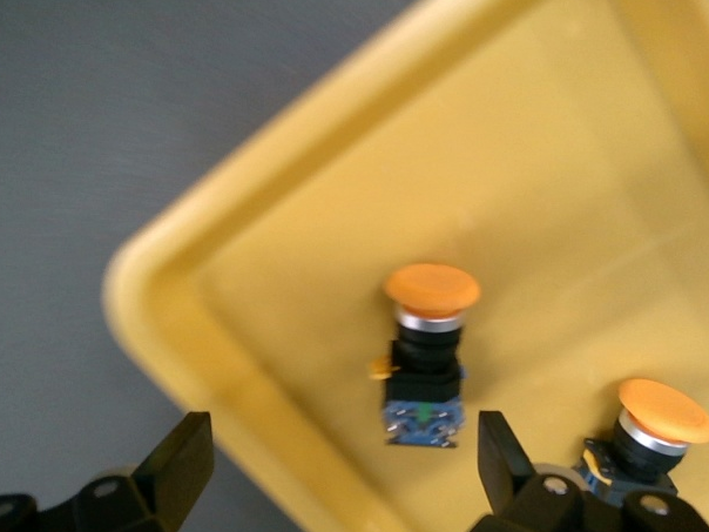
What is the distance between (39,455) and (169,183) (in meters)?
0.183

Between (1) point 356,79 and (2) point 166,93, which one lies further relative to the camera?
(2) point 166,93

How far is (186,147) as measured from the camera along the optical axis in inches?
7.99

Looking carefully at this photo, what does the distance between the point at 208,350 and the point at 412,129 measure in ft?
0.447

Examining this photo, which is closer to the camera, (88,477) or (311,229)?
(311,229)

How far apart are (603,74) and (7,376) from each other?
0.325 metres

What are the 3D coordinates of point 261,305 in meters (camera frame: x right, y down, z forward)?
(-0.045, 0.019, 0.221)

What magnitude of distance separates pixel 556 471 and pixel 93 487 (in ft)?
0.699

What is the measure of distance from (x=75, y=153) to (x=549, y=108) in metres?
0.209

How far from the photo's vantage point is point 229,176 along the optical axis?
0.179 metres

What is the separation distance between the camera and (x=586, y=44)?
0.577 ft

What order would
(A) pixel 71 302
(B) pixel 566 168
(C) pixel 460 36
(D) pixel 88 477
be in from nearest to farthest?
(C) pixel 460 36, (B) pixel 566 168, (A) pixel 71 302, (D) pixel 88 477

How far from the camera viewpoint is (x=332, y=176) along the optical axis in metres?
0.199

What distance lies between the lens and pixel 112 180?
0.210 metres

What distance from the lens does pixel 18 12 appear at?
0.627ft

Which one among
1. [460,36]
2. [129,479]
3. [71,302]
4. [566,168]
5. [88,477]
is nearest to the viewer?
[129,479]

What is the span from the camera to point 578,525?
3.67 inches

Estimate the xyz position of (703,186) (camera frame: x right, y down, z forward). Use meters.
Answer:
(0.150, -0.034, 0.189)

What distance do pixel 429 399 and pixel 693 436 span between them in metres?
0.114

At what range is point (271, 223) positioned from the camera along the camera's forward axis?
0.208 m

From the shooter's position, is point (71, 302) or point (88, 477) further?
point (88, 477)

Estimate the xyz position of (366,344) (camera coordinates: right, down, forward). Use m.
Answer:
(0.006, 0.039, 0.224)

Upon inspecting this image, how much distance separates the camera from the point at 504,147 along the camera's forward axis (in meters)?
0.190
